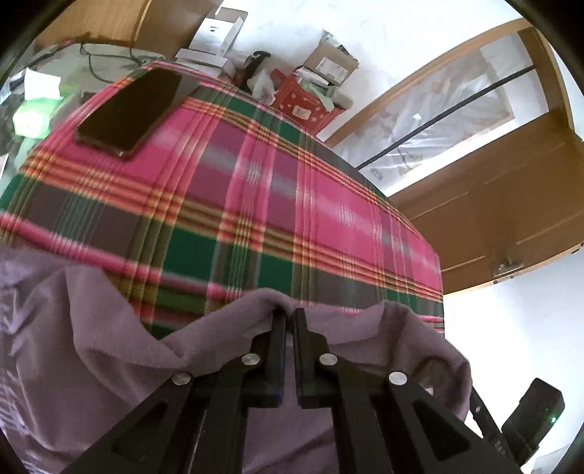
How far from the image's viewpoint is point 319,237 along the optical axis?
253 millimetres

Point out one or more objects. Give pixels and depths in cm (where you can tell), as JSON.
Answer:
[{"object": "red container", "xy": [306, 102], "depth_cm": 75.6}, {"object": "wooden door", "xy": [511, 204]}, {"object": "purple fleece garment", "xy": [91, 346]}, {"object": "dark phone", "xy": [127, 113], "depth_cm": 14.5}]

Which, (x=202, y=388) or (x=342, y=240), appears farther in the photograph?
(x=342, y=240)

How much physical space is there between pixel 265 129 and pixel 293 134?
0.163 feet

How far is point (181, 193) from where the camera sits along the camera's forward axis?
0.562 feet

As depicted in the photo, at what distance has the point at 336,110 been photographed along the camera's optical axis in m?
0.795

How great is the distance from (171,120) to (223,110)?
7.4 centimetres

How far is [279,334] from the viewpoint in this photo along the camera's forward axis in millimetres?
98

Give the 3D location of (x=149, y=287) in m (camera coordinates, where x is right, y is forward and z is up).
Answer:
(-0.099, 0.136, -0.022)

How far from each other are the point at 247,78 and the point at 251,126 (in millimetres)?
937

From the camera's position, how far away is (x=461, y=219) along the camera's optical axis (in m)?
1.037

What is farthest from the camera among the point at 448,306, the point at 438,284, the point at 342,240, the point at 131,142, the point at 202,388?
the point at 448,306

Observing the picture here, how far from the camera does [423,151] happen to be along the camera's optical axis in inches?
52.46

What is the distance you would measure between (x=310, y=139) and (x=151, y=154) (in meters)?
0.234

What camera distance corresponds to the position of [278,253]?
21.2 centimetres

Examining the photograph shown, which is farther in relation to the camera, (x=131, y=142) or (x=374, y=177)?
(x=374, y=177)

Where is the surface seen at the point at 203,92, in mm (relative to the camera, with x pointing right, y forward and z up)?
(-110, 216, 211)

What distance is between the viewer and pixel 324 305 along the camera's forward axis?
22.7 centimetres
